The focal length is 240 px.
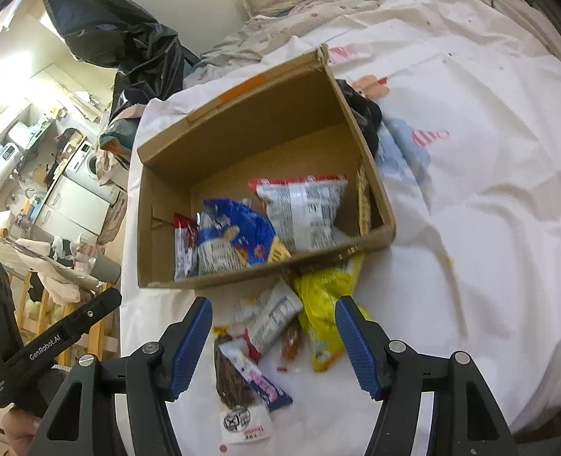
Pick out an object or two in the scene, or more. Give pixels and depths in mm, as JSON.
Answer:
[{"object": "box floor", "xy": [282, 157], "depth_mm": 316}, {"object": "yellow bag", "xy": [321, 311], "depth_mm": 171}, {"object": "striped bar", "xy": [261, 383], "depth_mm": 191}, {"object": "grey-white packet", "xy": [277, 319], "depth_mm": 205}, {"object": "blue bag", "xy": [240, 230], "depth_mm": 225}]

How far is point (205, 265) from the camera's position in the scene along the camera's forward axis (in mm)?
282

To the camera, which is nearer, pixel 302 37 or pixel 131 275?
pixel 131 275

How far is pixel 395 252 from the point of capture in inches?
8.54

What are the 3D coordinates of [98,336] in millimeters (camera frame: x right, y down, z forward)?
(-1116, 651, 1023)

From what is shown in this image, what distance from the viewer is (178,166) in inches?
12.78

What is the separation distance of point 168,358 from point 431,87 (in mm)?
426

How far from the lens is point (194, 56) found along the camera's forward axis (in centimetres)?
113.0

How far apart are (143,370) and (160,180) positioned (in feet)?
1.051

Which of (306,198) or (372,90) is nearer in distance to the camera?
(306,198)

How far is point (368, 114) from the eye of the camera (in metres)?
0.295

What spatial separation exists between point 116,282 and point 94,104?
2490 millimetres

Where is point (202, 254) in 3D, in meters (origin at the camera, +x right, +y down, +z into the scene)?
(-0.097, 0.033, 0.284)

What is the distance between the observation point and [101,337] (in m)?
1.043

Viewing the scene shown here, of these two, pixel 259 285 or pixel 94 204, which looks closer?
pixel 259 285

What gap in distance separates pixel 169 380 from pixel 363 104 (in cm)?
36.0

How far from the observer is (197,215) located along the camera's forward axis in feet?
1.186

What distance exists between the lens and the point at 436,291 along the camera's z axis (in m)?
0.178
